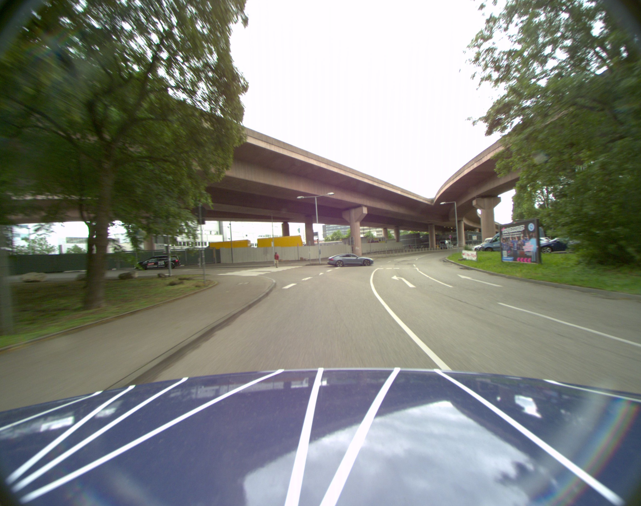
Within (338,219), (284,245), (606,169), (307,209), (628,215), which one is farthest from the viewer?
(338,219)

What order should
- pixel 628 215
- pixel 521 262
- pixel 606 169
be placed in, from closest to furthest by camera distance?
pixel 628 215, pixel 606 169, pixel 521 262

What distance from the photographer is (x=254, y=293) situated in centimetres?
914

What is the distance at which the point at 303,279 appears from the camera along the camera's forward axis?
1441 centimetres

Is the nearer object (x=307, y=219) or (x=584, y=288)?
(x=584, y=288)

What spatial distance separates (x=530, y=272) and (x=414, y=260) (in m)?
16.8

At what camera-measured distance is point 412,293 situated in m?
8.36

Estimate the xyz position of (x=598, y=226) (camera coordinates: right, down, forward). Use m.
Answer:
(12.08, -1.15, 9.78)

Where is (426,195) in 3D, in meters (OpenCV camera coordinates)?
(26.81, -14.46, 56.94)

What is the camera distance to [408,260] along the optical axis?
1140 inches

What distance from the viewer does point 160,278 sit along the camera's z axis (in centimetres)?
1687

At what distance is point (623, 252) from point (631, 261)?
1.73 feet

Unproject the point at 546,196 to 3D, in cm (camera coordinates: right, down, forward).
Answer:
(1035, -259, 1035)

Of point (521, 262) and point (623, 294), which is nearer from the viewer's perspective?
point (623, 294)

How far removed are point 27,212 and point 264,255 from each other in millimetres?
26937

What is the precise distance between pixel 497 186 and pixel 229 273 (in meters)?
39.6

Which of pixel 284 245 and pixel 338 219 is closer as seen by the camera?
pixel 284 245

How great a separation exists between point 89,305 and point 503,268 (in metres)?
19.5

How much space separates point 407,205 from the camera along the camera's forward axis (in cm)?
5838

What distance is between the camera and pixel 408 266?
66.9 ft

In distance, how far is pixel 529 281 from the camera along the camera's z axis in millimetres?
9862

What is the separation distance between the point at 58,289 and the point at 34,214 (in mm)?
4371

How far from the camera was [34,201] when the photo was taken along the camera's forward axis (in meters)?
11.1
